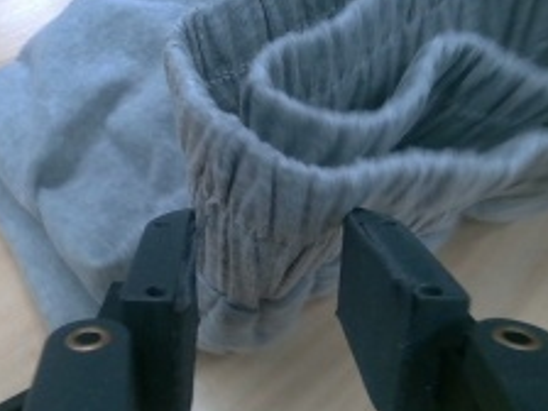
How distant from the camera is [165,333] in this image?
74 millimetres

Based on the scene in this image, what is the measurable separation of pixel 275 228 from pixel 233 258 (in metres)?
0.019

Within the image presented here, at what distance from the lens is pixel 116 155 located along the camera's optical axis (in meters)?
0.189

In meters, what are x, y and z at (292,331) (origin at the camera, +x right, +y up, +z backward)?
(0.005, -0.039, -0.165)

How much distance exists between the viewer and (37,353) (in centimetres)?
15.6

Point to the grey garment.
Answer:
[272, 113]

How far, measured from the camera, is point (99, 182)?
18.2cm

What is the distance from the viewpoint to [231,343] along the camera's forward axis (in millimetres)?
153

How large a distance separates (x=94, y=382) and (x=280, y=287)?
3.03 inches

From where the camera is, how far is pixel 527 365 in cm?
6.5

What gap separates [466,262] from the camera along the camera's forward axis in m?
0.189

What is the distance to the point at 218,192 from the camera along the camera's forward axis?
104 mm

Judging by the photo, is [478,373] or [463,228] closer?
[478,373]

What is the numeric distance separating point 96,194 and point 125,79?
0.051 meters

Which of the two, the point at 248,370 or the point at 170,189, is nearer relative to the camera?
the point at 248,370

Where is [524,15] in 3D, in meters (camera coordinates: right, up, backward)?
(0.079, 0.060, -0.180)

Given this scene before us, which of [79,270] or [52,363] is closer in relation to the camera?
[52,363]

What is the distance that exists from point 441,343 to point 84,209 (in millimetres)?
134
